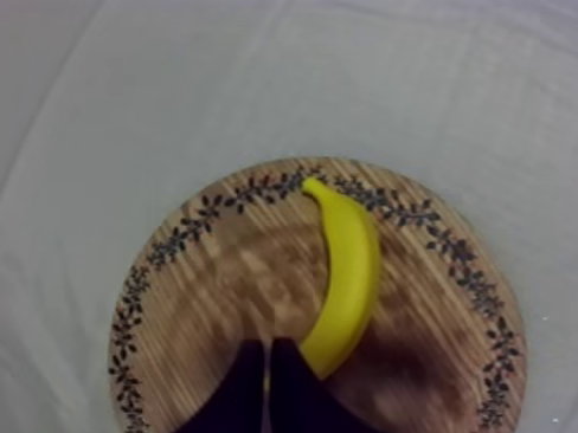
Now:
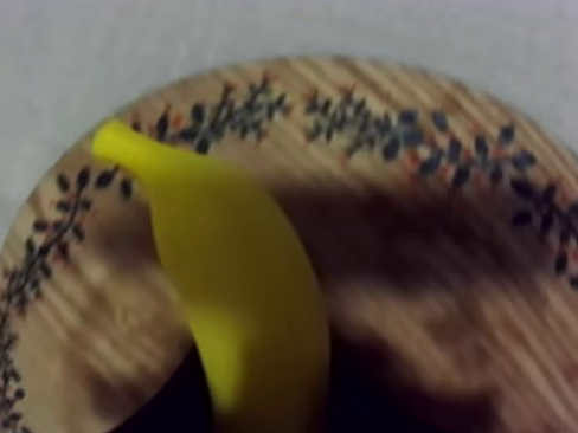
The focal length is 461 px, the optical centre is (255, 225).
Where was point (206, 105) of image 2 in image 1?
[289, 174]
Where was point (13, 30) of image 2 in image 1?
[182, 112]
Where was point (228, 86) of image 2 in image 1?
[300, 167]
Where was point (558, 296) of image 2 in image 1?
[450, 289]
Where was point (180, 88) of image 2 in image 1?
[277, 164]
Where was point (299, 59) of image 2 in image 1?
[334, 159]
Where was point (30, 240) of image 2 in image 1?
[176, 228]
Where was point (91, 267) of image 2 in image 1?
[211, 248]
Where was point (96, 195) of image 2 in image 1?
[223, 210]
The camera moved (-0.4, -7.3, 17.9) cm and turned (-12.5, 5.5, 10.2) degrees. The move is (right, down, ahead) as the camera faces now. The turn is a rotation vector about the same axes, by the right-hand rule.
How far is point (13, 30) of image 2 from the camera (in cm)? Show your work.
Same point in image 1: (182, 112)
Lens distortion: too large to triangulate
Depth ≈ 20.7 cm
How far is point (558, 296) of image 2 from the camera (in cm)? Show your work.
Same point in image 1: (450, 289)
Lens distortion: too large to triangulate
Depth ≈ 14.7 cm
